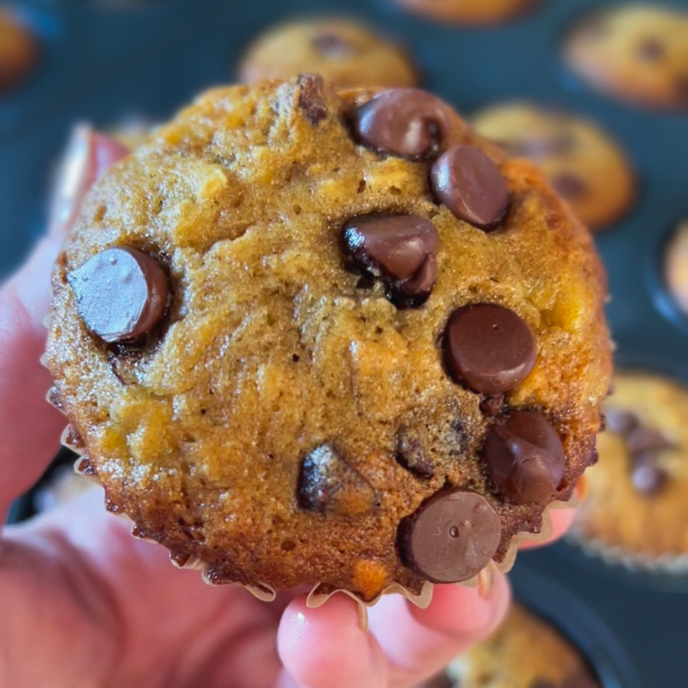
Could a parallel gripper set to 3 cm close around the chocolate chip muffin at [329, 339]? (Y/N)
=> N
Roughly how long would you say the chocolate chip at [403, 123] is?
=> 1.2 cm
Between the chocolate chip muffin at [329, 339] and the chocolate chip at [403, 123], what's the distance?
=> 2.9 cm
